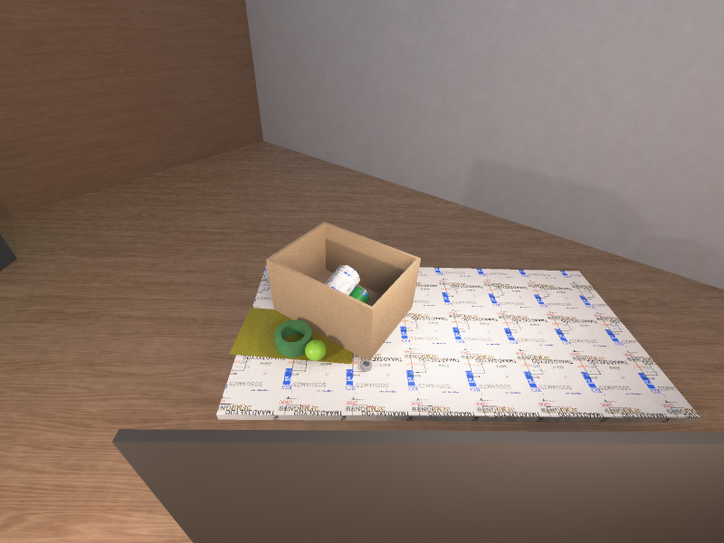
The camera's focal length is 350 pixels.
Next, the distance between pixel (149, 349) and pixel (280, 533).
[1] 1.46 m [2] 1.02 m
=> 1
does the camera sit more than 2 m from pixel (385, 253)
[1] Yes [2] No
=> 2
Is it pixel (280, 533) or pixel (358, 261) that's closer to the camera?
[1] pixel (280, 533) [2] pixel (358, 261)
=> 1
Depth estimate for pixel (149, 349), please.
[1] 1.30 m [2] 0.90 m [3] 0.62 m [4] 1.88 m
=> 4
